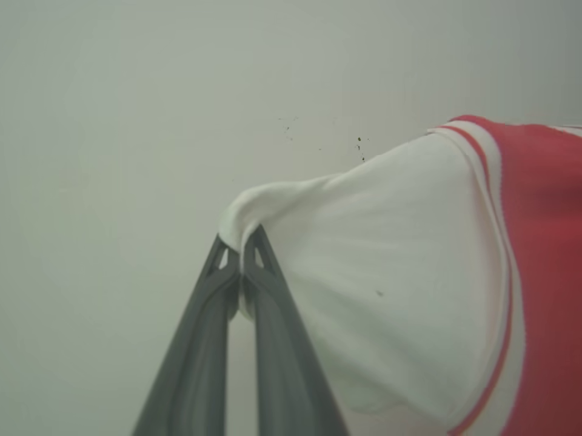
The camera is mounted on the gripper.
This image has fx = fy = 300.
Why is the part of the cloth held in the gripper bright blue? It isn't blue; that part is white.
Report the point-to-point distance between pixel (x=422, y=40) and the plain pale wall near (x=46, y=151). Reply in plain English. The plain pale wall near (x=46, y=151) lies at a distance from pixel (x=422, y=40) of about 20.3 inches.
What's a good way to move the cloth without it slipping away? Keep the jaws closed and move slowly.
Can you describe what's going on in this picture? A dark gripper is pinching a piece of fabric, which hangs off toward the right side of the view. Behind it is a plain, pale surface with a few small dark marks.
